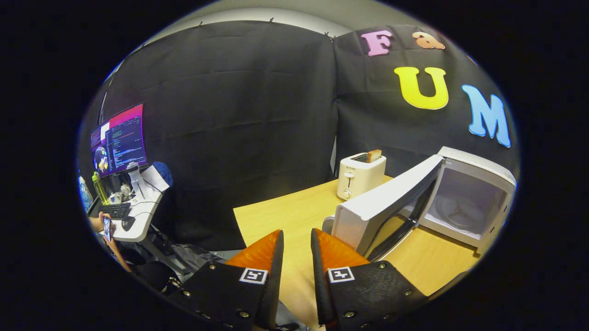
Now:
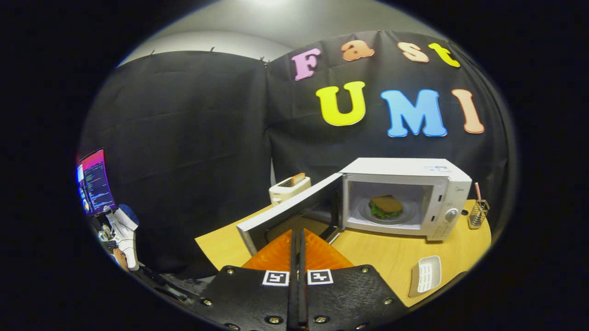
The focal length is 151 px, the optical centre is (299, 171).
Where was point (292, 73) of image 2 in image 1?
[364, 49]
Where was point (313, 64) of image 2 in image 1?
[386, 43]
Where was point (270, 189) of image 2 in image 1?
[341, 162]
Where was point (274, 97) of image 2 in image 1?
[347, 69]
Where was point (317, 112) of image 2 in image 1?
[396, 90]
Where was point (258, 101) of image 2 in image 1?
[329, 70]
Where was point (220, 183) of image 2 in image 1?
[277, 150]
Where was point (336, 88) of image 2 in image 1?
[416, 69]
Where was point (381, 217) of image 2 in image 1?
[455, 219]
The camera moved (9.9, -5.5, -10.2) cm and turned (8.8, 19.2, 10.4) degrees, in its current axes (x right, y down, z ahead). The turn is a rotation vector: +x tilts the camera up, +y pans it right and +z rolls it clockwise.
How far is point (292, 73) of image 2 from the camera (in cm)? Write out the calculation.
In image 1: (364, 49)
Lens distortion: too large to triangulate
Depth by eye ~ 96.4 cm
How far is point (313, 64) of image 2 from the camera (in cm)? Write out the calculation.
In image 1: (386, 43)
Lens distortion: too large to triangulate
Depth by eye ~ 84.3 cm
